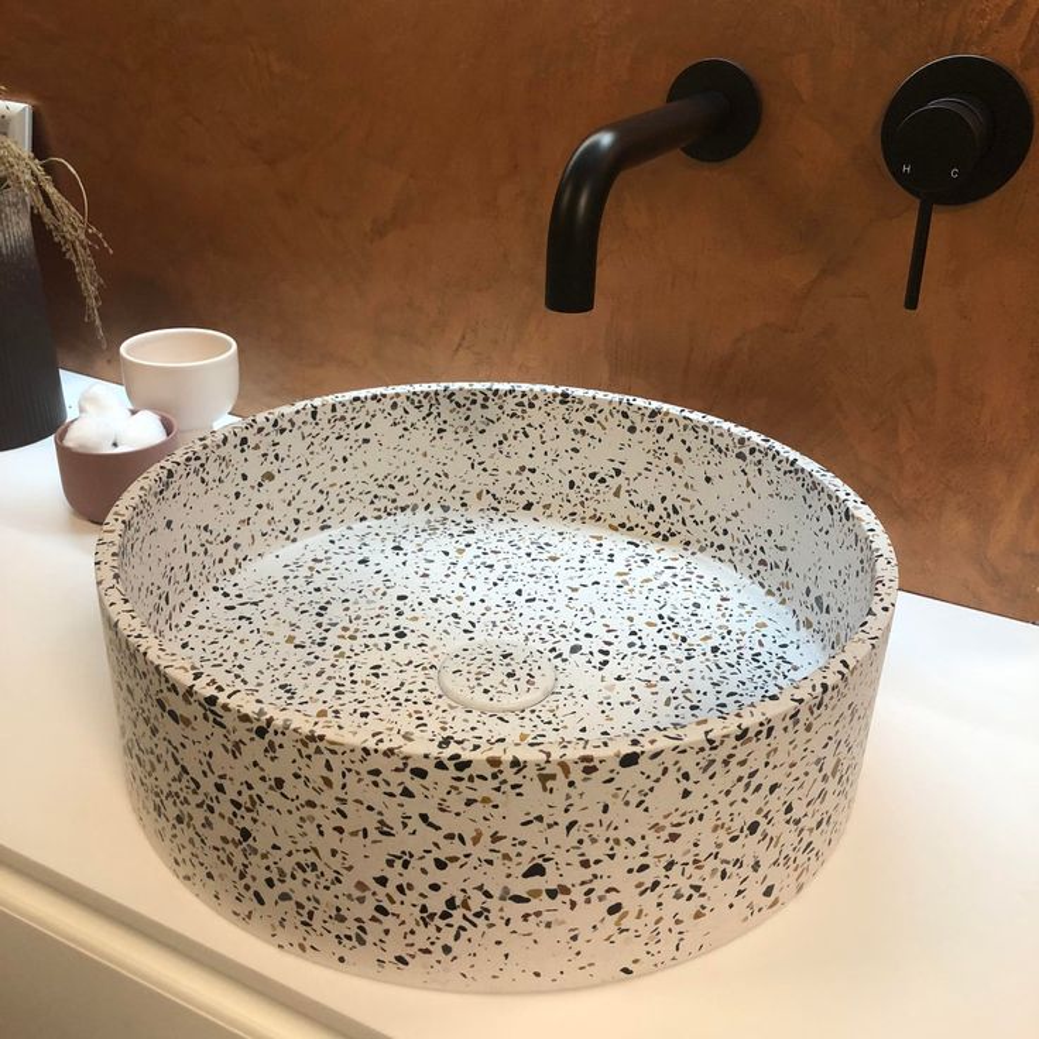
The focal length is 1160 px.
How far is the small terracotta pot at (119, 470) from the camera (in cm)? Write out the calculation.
Edge pixels: (54, 443), (177, 443)
Physical size ≈ 10.4 cm
Size in the image = 177 - 54 = 123 px
Depth = focal length × physical size / size in the image = 1160 × 10.4 / 123 = 98.1 cm
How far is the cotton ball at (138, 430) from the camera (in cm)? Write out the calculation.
Edge pixels: (116, 432), (167, 432)
Physical size ≈ 4.5 cm
Size in the image = 167 - 116 = 51 px
Depth = focal length × physical size / size in the image = 1160 × 4.5 / 51 = 102.4 cm
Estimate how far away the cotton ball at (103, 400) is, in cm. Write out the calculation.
Edge pixels: (78, 408), (128, 408)
Physical size ≈ 4.5 cm
Size in the image = 128 - 78 = 50 px
Depth = focal length × physical size / size in the image = 1160 × 4.5 / 50 = 104.4 cm
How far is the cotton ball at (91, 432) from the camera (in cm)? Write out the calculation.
Edge pixels: (63, 434), (115, 434)
Physical size ≈ 4.5 cm
Size in the image = 115 - 63 = 52 px
Depth = focal length × physical size / size in the image = 1160 × 4.5 / 52 = 100.4 cm
